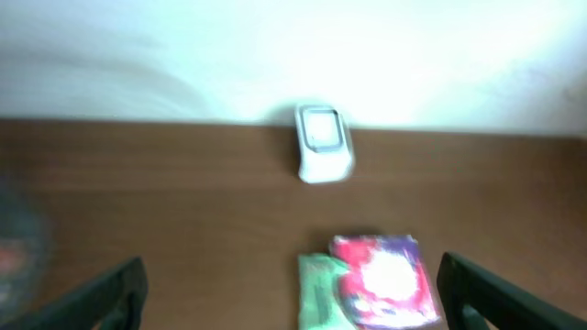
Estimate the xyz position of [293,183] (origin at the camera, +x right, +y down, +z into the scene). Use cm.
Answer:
(-0.3, 3.4, 55.1)

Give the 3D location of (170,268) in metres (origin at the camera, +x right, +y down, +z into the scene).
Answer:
(-0.180, 0.149, 0.430)

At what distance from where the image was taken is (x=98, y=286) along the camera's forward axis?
0.073m

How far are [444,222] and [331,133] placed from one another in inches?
11.01

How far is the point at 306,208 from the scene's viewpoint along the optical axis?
52.9 cm

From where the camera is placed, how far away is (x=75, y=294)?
0.069 m

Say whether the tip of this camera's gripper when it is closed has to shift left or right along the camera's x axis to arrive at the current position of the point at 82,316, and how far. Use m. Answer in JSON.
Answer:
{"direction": "left", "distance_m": 0.048}

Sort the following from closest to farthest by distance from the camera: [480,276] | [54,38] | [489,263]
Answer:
[480,276] → [54,38] → [489,263]

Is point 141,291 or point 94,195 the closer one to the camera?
point 141,291

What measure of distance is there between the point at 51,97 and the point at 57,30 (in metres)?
0.142

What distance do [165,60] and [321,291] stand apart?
423mm

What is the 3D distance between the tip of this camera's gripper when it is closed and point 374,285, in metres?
0.361

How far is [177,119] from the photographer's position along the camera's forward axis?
0.580 meters

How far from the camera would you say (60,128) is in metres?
0.519

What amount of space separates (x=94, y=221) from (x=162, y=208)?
0.318 feet

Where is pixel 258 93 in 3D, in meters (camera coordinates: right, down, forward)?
(-0.067, -0.133, 0.554)

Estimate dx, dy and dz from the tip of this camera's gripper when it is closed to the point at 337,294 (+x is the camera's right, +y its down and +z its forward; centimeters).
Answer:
(6.0, 14.3, 31.0)

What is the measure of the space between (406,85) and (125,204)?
1.803 ft

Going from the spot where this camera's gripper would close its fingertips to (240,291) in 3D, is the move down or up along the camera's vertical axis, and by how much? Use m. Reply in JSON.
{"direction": "down", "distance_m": 0.150}

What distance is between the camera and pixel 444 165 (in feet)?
2.149

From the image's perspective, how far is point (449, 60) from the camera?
1.792ft

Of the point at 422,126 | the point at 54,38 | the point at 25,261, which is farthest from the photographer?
the point at 422,126

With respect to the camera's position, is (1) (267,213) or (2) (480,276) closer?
(2) (480,276)

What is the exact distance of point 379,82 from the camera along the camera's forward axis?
57.0cm

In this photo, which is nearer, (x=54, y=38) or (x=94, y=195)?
(x=54, y=38)

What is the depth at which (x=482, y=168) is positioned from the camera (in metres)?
0.674

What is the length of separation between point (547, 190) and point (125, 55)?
35.36 inches
